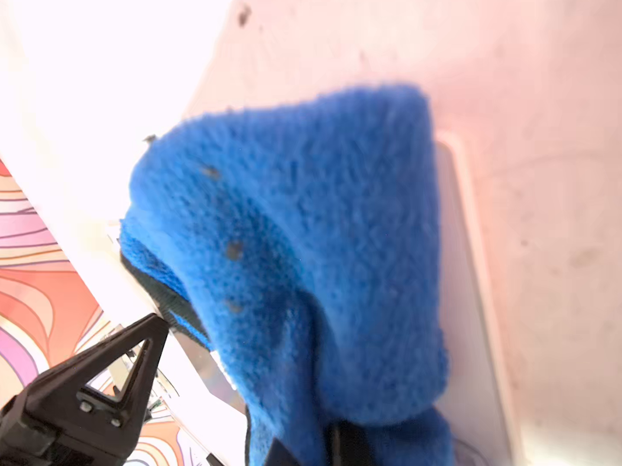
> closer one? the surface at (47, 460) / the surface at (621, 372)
surface at (621, 372)
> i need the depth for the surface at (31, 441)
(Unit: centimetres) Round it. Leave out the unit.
17
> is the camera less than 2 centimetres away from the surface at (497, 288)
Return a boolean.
false
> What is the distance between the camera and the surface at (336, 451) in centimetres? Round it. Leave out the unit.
7
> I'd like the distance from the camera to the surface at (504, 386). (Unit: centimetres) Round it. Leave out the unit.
7
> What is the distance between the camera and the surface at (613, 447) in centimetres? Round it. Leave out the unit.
6
